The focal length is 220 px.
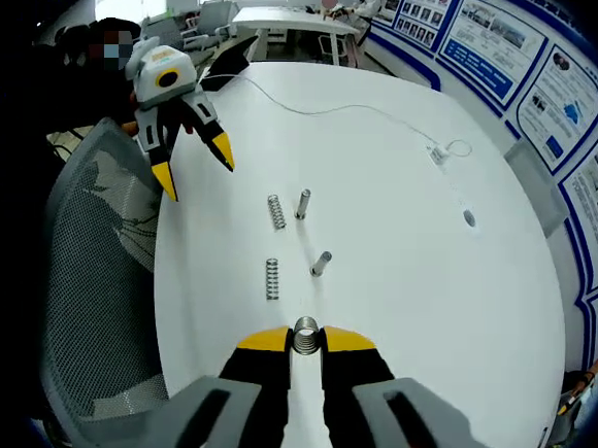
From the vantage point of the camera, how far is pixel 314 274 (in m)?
0.282

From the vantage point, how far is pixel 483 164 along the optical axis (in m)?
0.511

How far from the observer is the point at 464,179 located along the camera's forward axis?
0.440 meters

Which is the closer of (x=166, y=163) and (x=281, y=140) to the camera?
(x=166, y=163)

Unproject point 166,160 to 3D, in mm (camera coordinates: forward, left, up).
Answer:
(207, 151, 72)

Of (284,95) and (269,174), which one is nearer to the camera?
(269,174)

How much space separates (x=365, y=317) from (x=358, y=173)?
0.250 m

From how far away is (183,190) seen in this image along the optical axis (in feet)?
1.053

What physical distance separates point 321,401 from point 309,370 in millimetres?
47

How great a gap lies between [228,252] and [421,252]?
30.0 cm

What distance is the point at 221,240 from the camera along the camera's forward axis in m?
0.289

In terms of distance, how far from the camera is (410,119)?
0.531m

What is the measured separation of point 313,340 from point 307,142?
0.372 m

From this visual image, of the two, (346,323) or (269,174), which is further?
(269,174)

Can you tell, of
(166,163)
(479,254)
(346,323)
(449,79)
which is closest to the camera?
(166,163)

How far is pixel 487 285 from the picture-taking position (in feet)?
0.993

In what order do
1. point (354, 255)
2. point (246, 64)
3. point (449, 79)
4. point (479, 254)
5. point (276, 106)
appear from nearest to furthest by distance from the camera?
point (354, 255)
point (479, 254)
point (276, 106)
point (246, 64)
point (449, 79)

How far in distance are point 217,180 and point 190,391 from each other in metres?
0.331

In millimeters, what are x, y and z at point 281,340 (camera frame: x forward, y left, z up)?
(87, 8, -52)

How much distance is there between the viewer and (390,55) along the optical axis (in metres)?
2.490

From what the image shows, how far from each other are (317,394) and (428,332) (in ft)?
0.610

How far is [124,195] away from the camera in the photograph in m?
1.056

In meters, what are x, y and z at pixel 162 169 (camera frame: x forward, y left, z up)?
(0.204, 0.153, 0.061)
